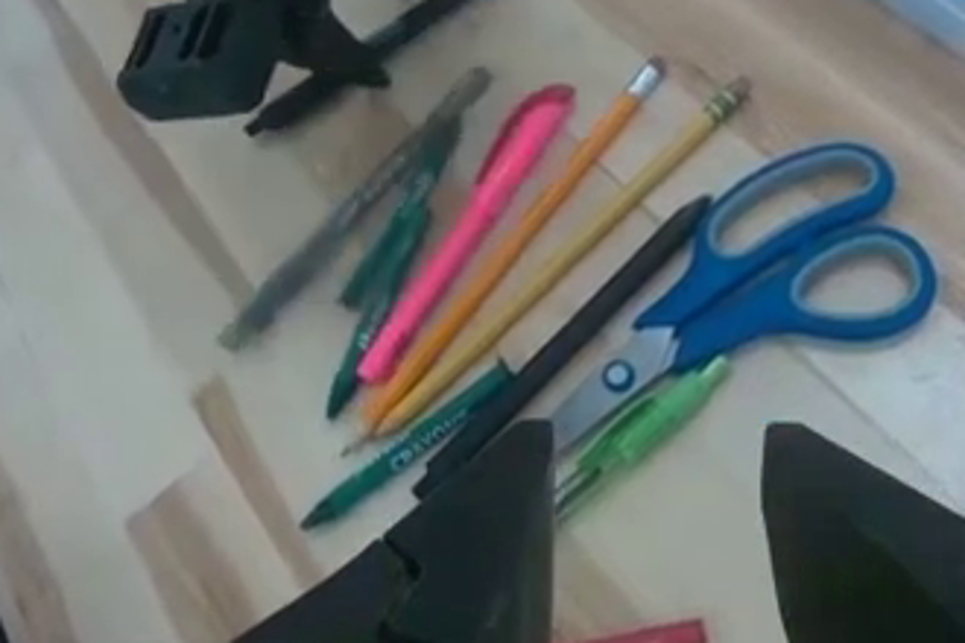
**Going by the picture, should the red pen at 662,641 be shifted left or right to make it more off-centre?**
right

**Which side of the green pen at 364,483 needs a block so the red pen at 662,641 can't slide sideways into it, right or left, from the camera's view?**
right

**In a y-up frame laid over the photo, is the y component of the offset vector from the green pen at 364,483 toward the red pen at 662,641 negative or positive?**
negative

